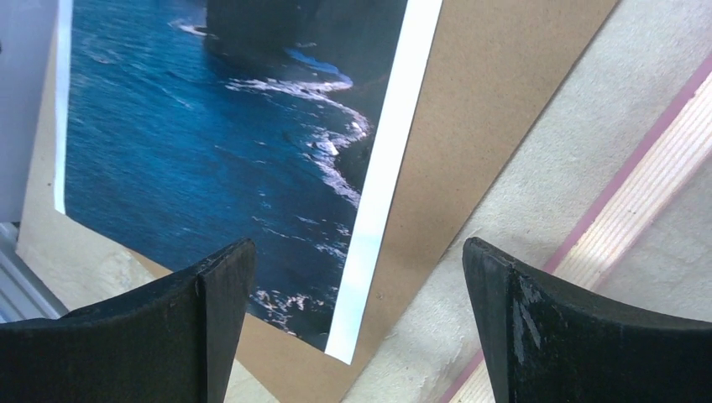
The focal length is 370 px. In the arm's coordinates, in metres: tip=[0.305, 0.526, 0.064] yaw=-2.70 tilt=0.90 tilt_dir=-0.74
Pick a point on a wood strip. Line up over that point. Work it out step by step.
Wood strip: pixel (668, 165)
Going straight down, the gripper lands at: (394, 230)
Error right in the image ≈ 0.112 m
Error up in the image ≈ 0.032 m
Image right, in the arm's axes = (cos(yaw), sin(yaw)) = (cos(-2.70), sin(-2.70)) = (-0.904, -0.427)
Image up, in the arm's axes = (-sin(yaw), cos(yaw)) = (0.427, -0.904)
Move = error right × image right + error up × image up = 0.112 × (-0.904, -0.427) + 0.032 × (0.427, -0.904) = (-0.088, -0.077) m
New position = tip + move = (0.305, 0.526) + (-0.088, -0.077) = (0.217, 0.449) m
Distance to move = √((-0.088)² + (-0.077)²) = 0.117 m
Lined up before the move (within 0.02 m)? 0.117 ≥ 0.02, so no
